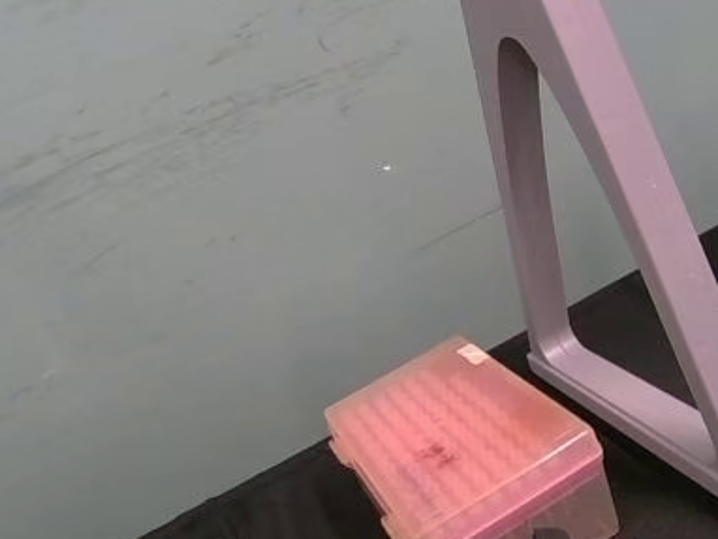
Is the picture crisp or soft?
The picture is rather soft, with little fine detail.
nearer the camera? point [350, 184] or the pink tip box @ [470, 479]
the pink tip box @ [470, 479]
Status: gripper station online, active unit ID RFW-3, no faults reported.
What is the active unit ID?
RFW-3
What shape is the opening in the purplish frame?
The opening is roughly triangular with rounded corners.
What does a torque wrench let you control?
How tightly a fastener is turned
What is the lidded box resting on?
The lidded box is resting on a black surface.
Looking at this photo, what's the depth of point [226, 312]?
708 mm
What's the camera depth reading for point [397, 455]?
311 mm
